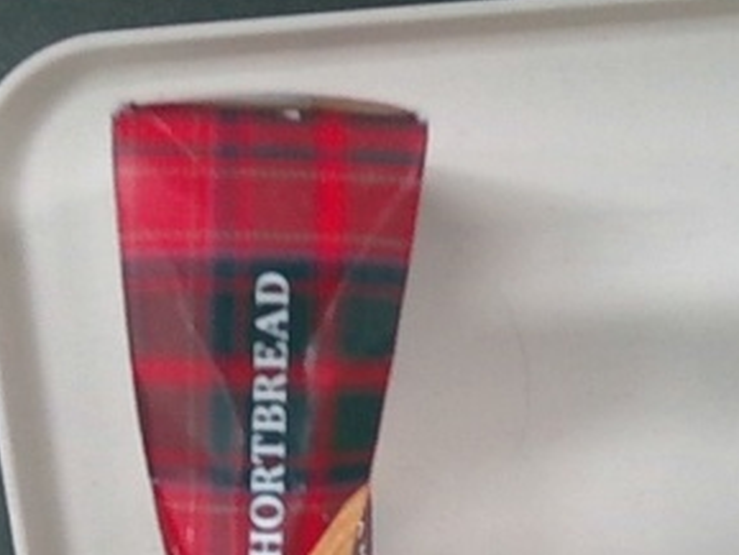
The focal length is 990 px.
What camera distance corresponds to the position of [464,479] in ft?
0.777

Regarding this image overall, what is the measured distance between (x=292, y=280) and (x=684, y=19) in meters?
0.157

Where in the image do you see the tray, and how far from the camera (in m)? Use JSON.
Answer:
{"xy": [727, 441], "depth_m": 0.243}

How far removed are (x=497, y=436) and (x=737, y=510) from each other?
2.52 inches

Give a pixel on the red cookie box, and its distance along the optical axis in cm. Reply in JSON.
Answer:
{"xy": [269, 441], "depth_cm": 11.9}

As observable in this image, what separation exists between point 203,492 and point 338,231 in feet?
0.118

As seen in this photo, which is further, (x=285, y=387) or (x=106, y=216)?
(x=106, y=216)

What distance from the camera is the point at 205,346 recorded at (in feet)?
0.389

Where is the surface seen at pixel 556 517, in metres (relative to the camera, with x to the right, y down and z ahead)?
(0.046, 0.059, 0.239)

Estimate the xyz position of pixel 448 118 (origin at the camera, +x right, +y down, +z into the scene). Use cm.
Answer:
(1.8, -3.5, 23.5)

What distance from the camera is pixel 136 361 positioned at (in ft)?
0.405

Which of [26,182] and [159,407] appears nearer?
[159,407]

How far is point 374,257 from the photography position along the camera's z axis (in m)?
0.123

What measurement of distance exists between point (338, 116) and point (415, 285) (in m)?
0.114

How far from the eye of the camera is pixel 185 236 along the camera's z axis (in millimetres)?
119

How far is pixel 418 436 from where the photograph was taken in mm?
236

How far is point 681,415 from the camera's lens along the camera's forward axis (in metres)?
0.242

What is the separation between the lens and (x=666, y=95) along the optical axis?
240 millimetres

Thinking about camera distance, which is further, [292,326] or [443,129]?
[443,129]
